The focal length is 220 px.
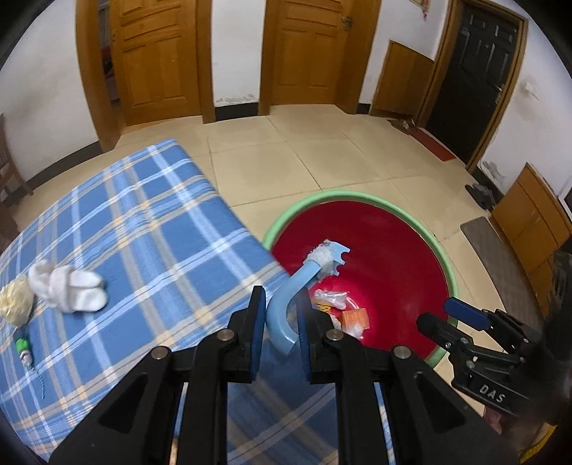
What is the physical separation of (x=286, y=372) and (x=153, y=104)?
207.7 cm

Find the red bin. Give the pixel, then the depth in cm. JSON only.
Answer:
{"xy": [358, 196], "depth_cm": 27.9}

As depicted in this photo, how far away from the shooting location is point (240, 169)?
1153mm

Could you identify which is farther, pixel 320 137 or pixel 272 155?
pixel 320 137

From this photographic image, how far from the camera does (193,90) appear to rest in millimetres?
1385

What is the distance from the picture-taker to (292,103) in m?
1.826

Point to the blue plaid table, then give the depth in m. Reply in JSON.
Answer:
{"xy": [143, 233], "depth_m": 0.195}

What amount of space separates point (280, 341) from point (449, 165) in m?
2.256

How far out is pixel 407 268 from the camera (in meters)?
0.291

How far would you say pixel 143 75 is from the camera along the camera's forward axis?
1.157 metres

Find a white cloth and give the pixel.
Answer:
(64, 290)

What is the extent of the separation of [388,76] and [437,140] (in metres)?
0.924

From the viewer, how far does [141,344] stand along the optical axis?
133 mm

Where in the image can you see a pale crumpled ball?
[14, 304]

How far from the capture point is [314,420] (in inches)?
4.44

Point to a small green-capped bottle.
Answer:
(23, 349)

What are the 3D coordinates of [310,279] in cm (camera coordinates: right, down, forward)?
(1.5, 2.4, 12.1)

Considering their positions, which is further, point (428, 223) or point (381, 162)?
point (381, 162)

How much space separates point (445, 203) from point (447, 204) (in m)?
0.025

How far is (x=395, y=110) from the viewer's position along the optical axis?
1945 millimetres

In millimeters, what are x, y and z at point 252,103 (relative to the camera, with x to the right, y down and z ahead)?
(-249, -1049, 1499)

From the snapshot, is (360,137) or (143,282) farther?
(360,137)
